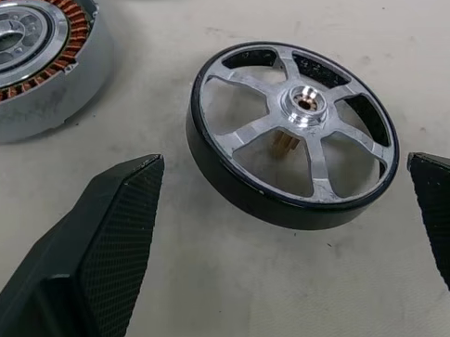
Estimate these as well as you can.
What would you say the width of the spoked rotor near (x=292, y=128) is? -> 7.4cm
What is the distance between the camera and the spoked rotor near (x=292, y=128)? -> 13.0cm
